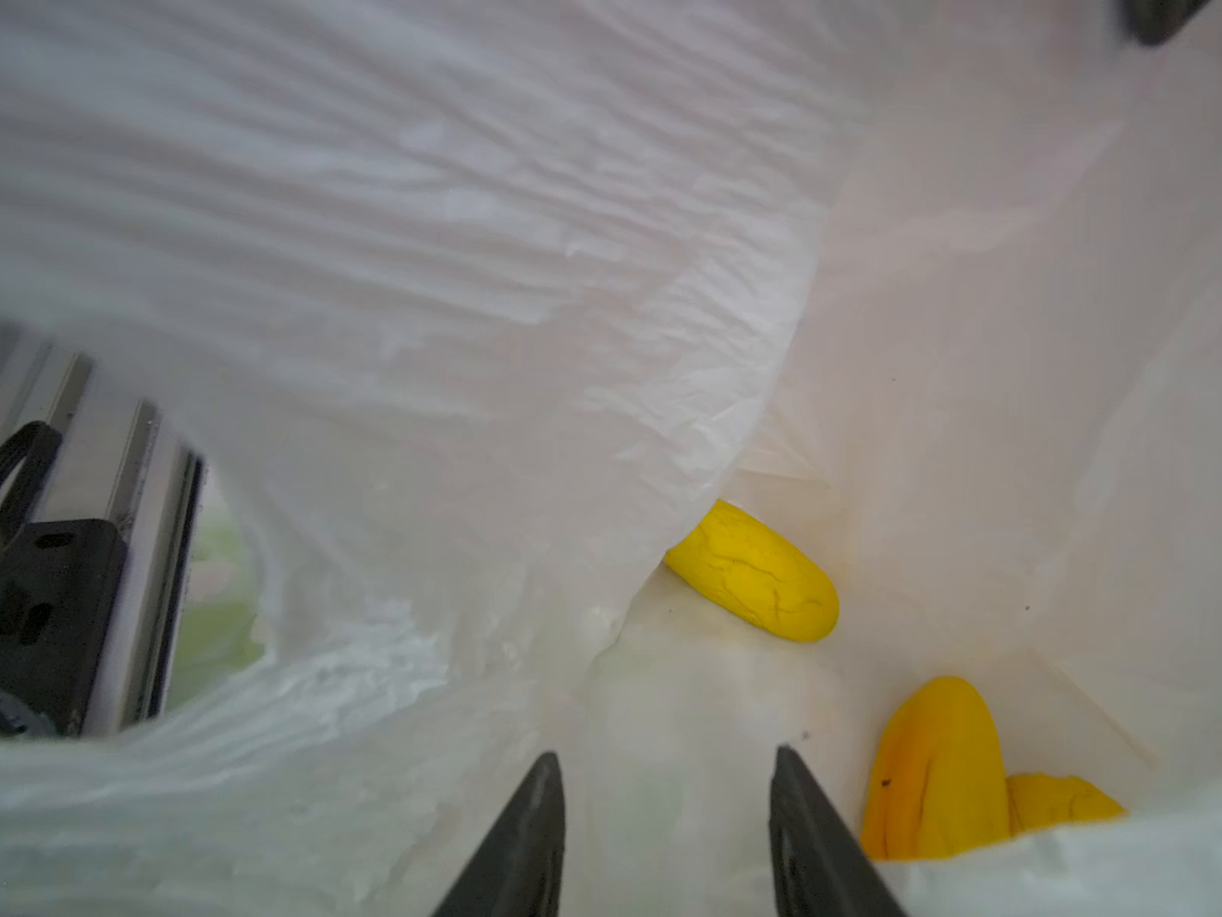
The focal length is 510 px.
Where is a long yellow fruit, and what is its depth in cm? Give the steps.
Pixel: (735, 558)
Edge pixels: (734, 613), (785, 540)
Apparent size = √((785 - 734)² + (613 - 540)²) = 89 px
True size ≈ 4.7 cm
Depth = focal length × true size / apparent size = 510 × 4.7 / 89 = 26.9 cm
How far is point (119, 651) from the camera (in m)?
0.196
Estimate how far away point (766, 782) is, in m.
0.242
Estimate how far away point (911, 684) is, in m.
0.305
